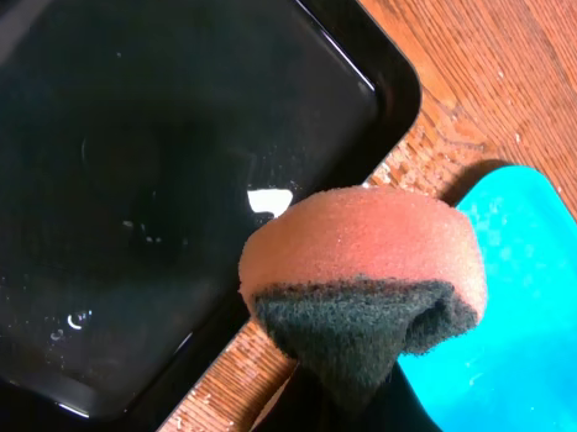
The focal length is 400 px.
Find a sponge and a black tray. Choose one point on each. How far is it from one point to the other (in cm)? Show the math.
Sponge: at (363, 288), depth ~ 6.6 cm
Black tray: at (152, 100), depth ~ 20.8 cm
Gap across the image ~ 12.6 cm
Depth gap = 20.8 - 6.6 = 14.2 cm
Straight-line distance = sqrt(gap across the image**2 + depth gap**2) = sqrt(12.6**2 + 14.2**2) = 19.0 cm
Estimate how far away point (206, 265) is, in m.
0.23
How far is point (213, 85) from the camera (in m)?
0.22
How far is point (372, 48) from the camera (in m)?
0.22
